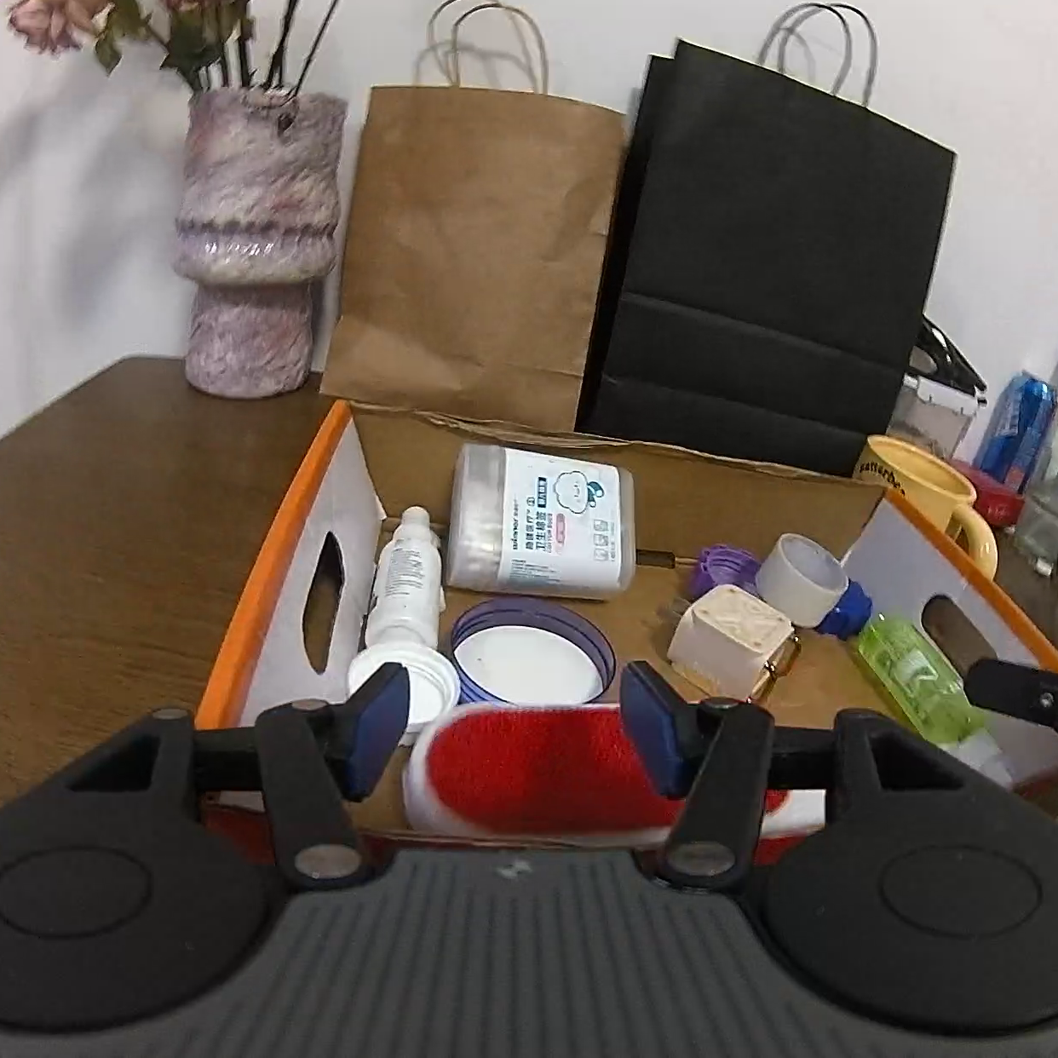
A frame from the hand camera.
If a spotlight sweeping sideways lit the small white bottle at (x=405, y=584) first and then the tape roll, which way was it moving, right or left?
Right
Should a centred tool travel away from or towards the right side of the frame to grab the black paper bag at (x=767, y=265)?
Towards
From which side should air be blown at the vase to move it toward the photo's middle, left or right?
Left
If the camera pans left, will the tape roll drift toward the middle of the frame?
No
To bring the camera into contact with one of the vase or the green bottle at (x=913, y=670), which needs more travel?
The vase
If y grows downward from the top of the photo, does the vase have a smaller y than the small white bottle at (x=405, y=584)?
Yes
